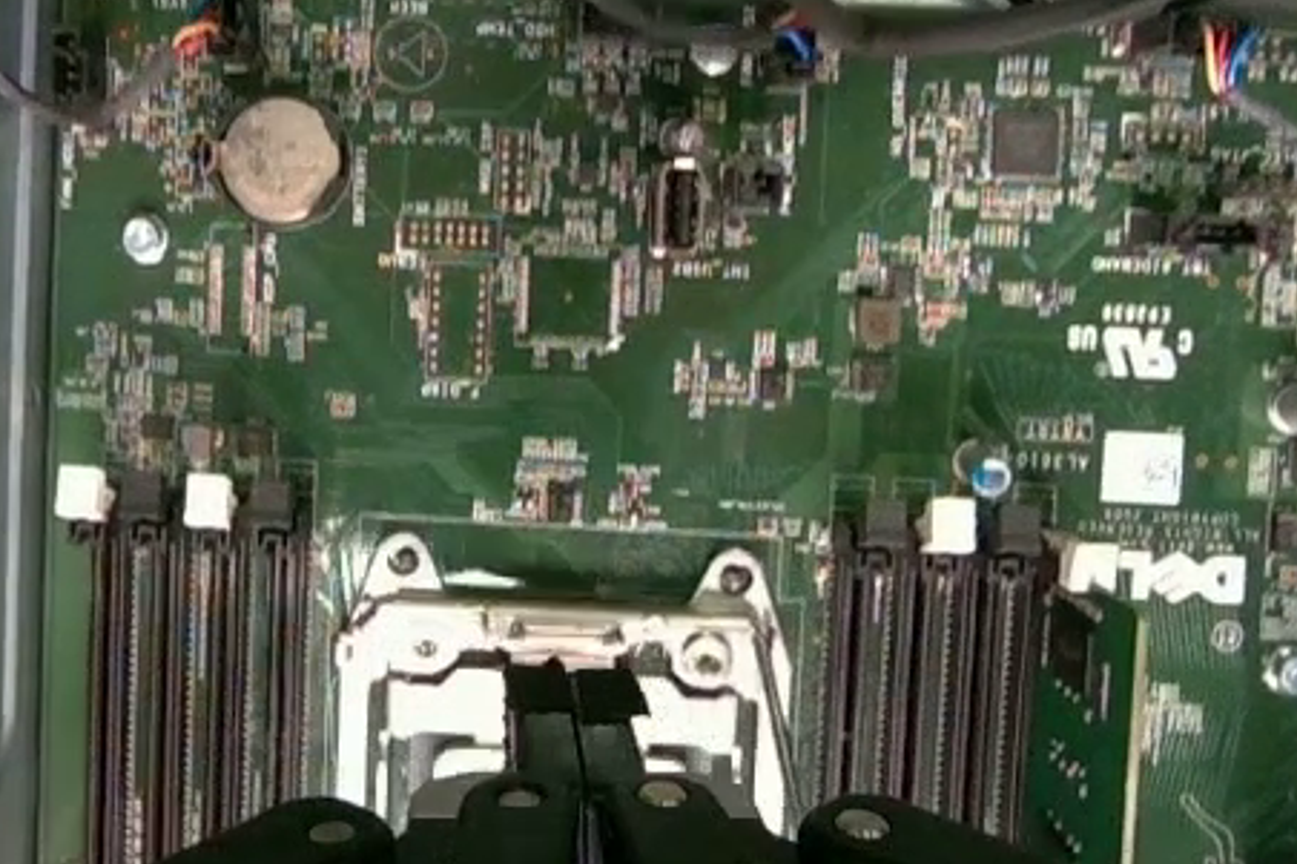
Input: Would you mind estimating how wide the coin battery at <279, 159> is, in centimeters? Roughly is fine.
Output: Probably around 2 centimeters.
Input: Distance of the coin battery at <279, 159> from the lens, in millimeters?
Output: Somewhere near 185 millimeters.
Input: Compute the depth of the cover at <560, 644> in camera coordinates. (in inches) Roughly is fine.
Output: Looks like 7 inches.
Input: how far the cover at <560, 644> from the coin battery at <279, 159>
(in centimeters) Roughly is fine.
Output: ~9 centimeters
